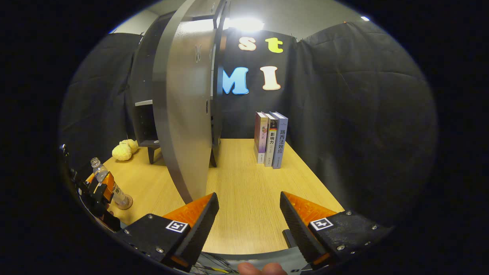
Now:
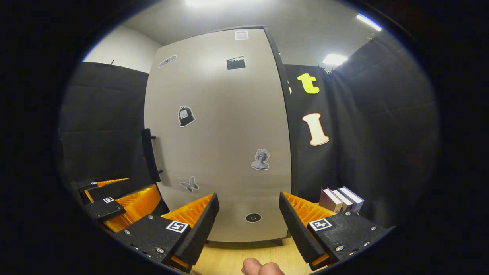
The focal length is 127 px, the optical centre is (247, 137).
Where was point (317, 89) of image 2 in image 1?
[280, 50]
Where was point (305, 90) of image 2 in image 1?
[269, 49]
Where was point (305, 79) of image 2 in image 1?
[272, 42]
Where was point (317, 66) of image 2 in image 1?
[290, 36]
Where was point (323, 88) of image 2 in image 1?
[288, 51]
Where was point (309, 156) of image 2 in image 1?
[259, 97]
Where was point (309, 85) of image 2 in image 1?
[275, 46]
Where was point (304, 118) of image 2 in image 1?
[261, 68]
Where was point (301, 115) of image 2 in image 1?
[260, 66]
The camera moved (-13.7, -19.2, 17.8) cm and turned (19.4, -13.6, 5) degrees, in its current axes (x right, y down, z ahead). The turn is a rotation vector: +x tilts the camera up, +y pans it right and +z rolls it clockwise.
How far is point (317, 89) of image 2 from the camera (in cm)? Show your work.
Same point in image 1: (280, 50)
Lens distortion: too large to triangulate
Depth ≈ 105.3 cm
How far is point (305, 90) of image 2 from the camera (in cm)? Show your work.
Same point in image 1: (269, 49)
Lens distortion: too large to triangulate
Depth ≈ 106.1 cm
